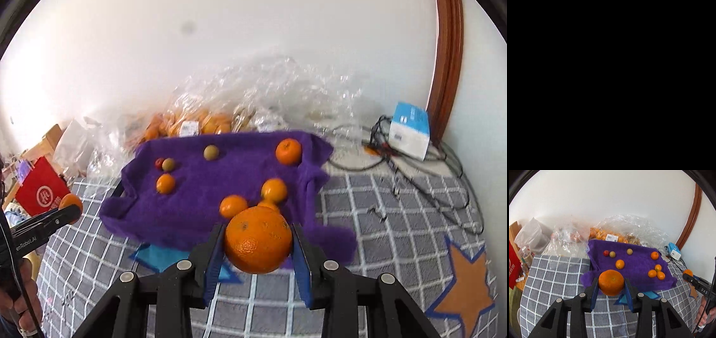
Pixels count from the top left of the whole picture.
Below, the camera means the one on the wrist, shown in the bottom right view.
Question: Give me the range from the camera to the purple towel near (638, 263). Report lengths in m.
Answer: about 0.320 m

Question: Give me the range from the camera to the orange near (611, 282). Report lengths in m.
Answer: about 0.101 m

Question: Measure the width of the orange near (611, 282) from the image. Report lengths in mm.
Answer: about 36 mm

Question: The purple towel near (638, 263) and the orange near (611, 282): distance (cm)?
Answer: about 24.7 cm

